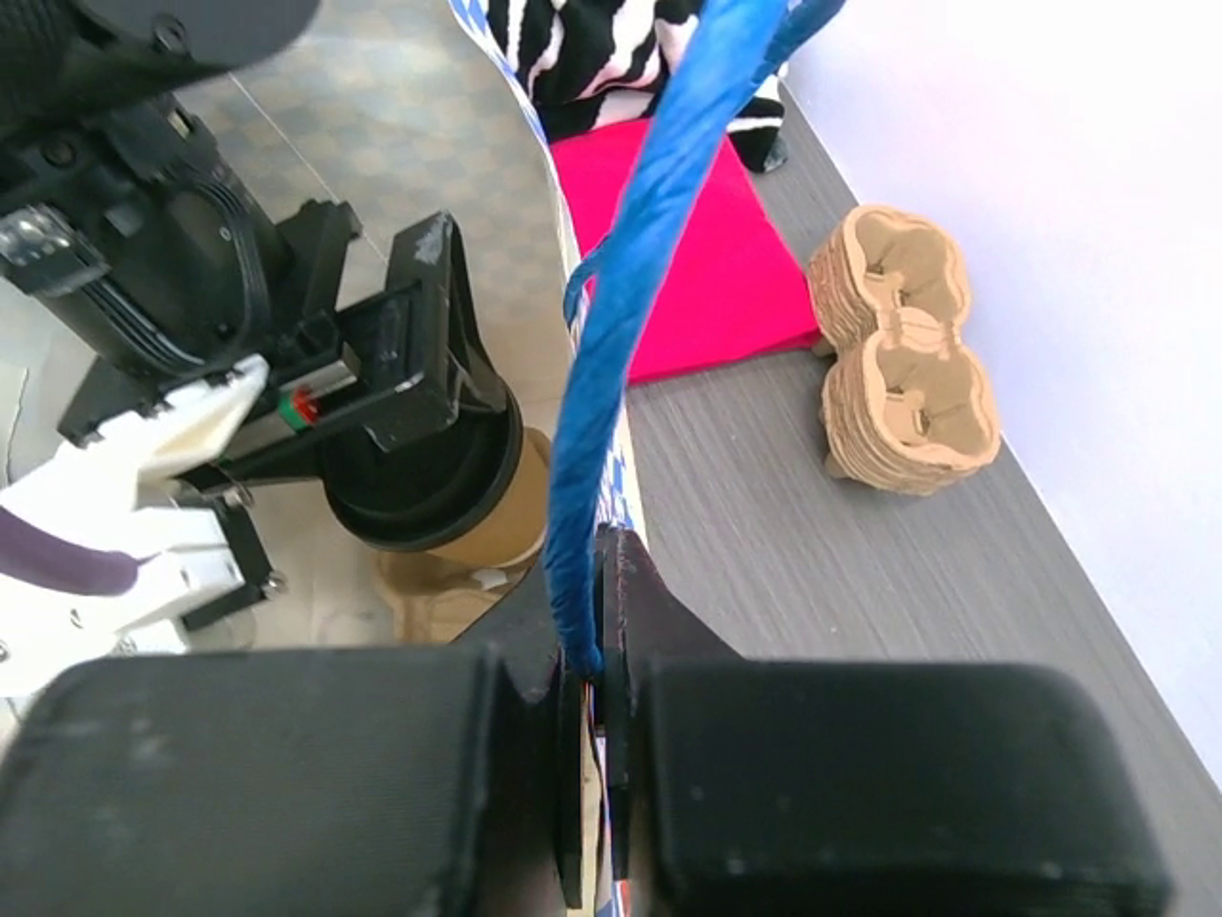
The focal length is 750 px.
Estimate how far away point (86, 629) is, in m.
0.135
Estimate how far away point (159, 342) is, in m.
0.176
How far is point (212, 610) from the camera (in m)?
0.151
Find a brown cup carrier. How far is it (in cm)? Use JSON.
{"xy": [909, 409], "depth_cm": 55.7}
